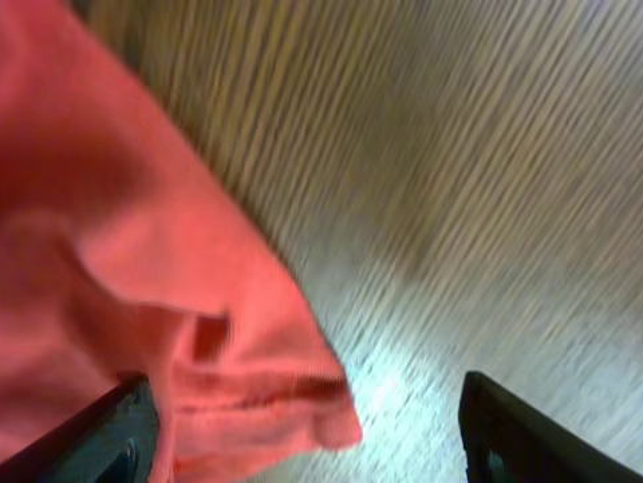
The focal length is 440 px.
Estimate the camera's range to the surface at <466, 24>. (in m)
Roughly 0.08 m from the viewpoint.

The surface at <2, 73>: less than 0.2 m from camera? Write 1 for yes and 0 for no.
1

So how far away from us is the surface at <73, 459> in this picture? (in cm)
Estimated at 6 cm.

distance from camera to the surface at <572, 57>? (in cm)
I'd say 9 cm.

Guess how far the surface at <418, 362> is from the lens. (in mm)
121 mm or so.

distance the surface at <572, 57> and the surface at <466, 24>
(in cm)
My estimate is 2 cm.

